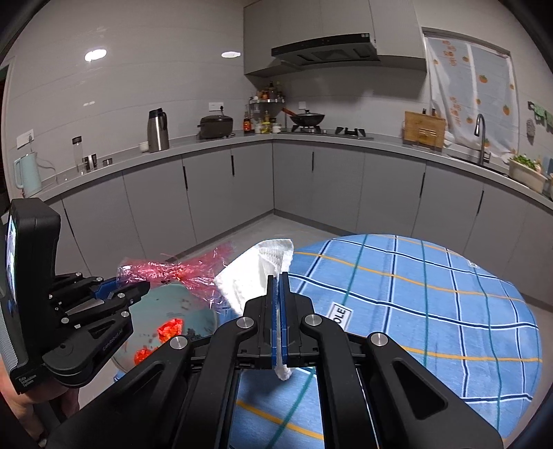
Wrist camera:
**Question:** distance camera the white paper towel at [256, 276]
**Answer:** 14.6 cm

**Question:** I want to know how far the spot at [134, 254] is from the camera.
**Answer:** 110.8 cm

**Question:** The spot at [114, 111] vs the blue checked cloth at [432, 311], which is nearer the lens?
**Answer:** the blue checked cloth at [432, 311]

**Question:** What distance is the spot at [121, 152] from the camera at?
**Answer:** 129.3 cm

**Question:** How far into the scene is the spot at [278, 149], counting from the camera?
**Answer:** 173.4 cm

